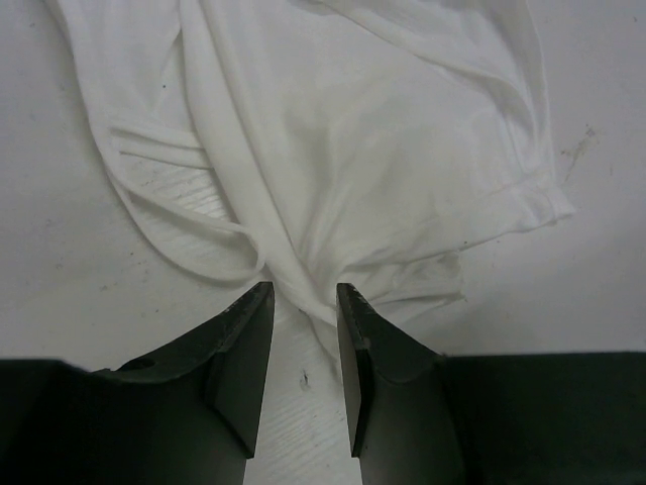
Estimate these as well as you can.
What's the range from the camera to the point at (330, 269) (centimetres)? Roughly is fine. Approx. 21 centimetres
Looking at this photo, is the point at (469, 386) or the point at (316, 377) farther from where the picture was taken? The point at (316, 377)
What's the camera depth reading for the point at (374, 450) (centimetres)? Roughly is fine. Approx. 6 centimetres
Please report the distance between the lens and the point at (97, 317). Give it in centimetres. Roughly is fine. Approx. 17 centimetres
The point at (346, 140) is how far from the camera (centimetres)? Roughly is fine. Approx. 22 centimetres
